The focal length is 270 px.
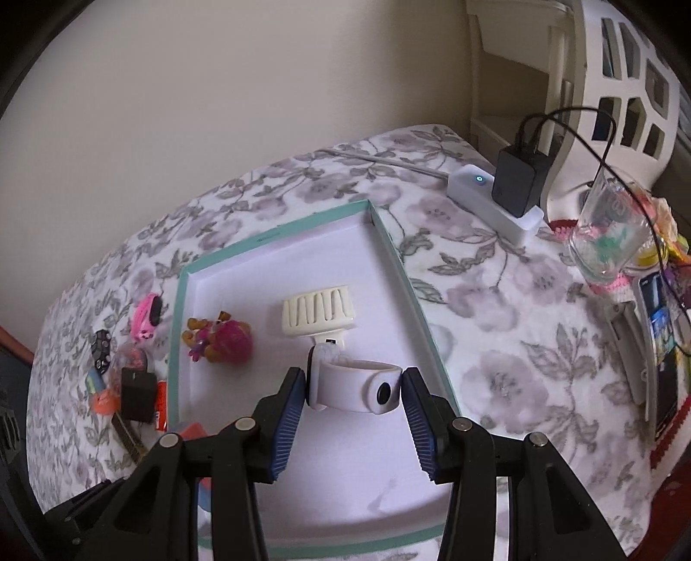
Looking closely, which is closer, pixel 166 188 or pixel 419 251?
pixel 419 251

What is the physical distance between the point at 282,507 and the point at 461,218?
0.331 meters

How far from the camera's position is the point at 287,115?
0.362m

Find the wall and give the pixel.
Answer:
[216,86]

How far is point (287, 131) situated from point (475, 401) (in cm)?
47.8

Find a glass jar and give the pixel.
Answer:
[609, 233]

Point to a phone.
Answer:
(661, 345)

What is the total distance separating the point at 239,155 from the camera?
395 mm

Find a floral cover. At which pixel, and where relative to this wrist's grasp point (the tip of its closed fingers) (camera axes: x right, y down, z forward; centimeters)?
(497, 302), offset (13.1, -3.8, 8.4)

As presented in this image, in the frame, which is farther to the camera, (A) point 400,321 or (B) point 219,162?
(B) point 219,162

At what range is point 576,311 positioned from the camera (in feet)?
0.622

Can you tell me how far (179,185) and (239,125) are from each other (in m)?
0.167

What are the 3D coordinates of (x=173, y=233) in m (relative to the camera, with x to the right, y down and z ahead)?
(-0.304, -0.122, 0.373)

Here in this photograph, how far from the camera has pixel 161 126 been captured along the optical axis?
0.298 meters

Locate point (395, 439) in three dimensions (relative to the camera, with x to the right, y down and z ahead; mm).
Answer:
(33, 99, 174)

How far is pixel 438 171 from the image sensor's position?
311 millimetres

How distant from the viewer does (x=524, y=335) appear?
0.193 meters

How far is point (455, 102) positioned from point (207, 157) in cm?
48.5

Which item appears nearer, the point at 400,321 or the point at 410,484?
the point at 410,484

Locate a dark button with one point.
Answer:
(384, 392)

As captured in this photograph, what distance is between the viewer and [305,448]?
0.181m

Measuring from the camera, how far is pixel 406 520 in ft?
0.460

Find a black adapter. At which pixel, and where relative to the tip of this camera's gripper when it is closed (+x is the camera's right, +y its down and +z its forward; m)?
(514, 186), offset (0.154, -0.148, 0.069)
